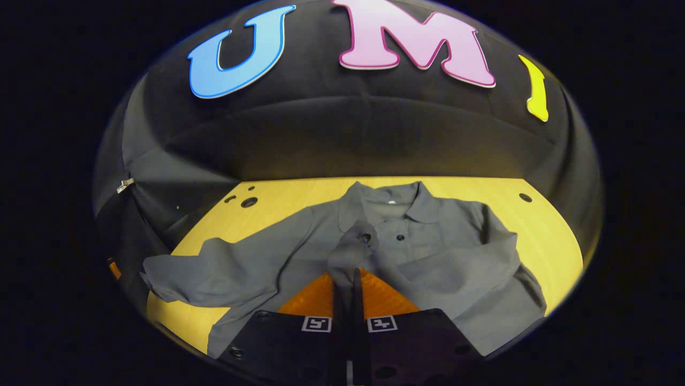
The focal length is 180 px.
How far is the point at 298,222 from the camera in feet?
1.114

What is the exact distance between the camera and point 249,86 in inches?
10.15

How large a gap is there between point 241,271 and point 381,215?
0.947 ft

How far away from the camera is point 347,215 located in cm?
34.9

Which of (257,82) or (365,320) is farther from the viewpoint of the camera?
(257,82)

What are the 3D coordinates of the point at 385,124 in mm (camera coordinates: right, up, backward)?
(93, 183, -343)

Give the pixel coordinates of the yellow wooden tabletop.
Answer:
(540,231)

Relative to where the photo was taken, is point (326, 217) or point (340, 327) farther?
point (326, 217)

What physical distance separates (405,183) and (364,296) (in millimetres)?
405

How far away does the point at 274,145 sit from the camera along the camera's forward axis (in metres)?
0.403

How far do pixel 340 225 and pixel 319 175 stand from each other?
0.222 metres

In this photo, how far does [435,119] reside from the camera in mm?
313

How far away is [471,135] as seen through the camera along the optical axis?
32.6 cm

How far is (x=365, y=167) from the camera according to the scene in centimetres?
45.3

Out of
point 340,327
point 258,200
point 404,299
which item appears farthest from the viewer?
point 258,200

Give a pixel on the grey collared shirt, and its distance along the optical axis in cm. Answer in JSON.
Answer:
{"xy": [427, 257], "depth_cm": 22.4}

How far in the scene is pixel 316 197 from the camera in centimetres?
43.1

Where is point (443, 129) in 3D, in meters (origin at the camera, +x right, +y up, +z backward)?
(0.240, 0.184, -0.330)

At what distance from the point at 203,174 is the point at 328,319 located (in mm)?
652
